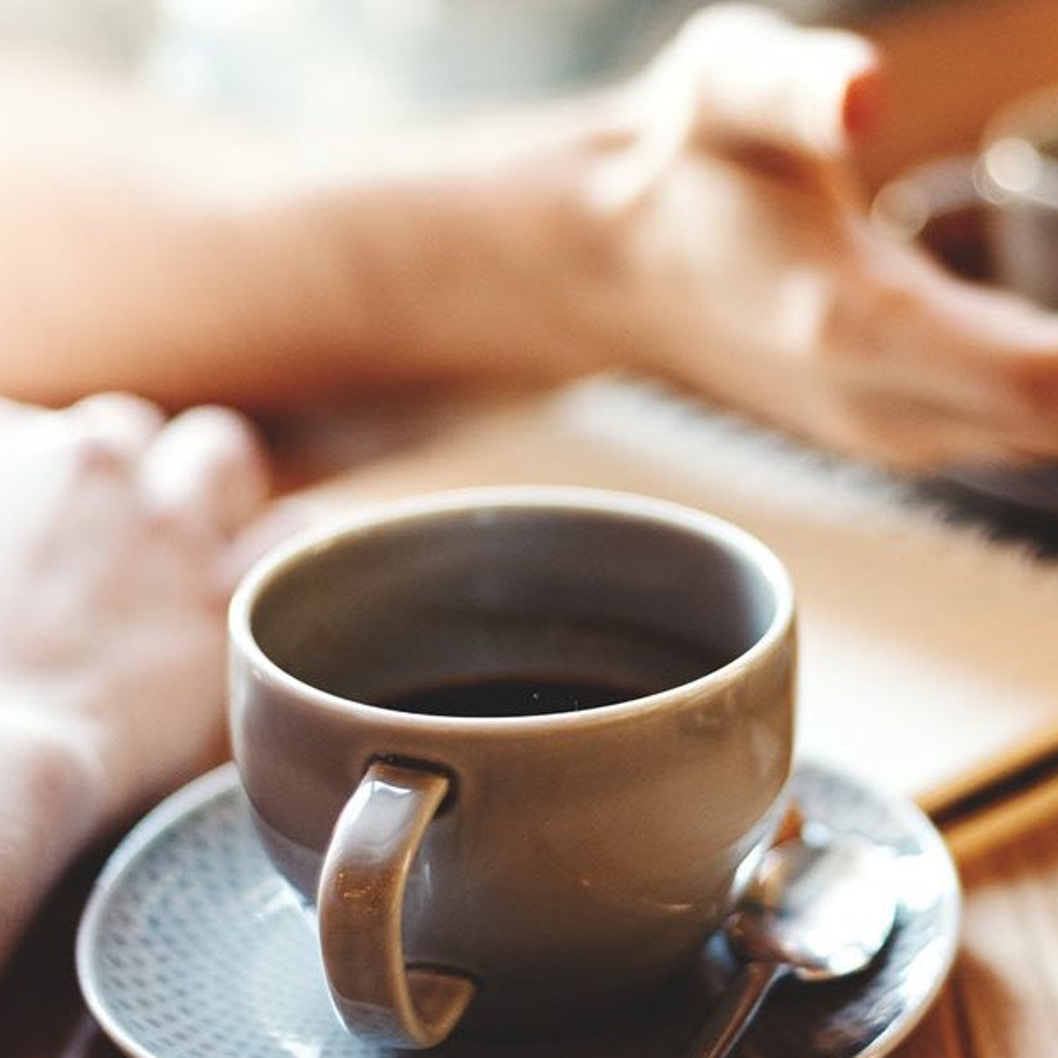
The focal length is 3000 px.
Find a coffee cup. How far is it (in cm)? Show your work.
Position in the image: (510, 749)
Edges: (320, 918), (754, 540)
Size in the image = sqrt((754 - 320)^2 + (918 - 540)^2) = 576 px
Real size ≈ 8.9 cm
Distance from the camera = focal length * real size / size in the image = 3000 * 8.9 / 576 = 46.4 cm
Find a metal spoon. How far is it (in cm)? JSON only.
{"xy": [771, 943], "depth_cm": 48.8}
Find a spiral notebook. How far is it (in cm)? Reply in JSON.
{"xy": [875, 604], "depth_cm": 63.4}
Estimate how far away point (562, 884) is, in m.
0.452
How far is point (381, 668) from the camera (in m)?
0.515
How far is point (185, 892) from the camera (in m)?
0.510
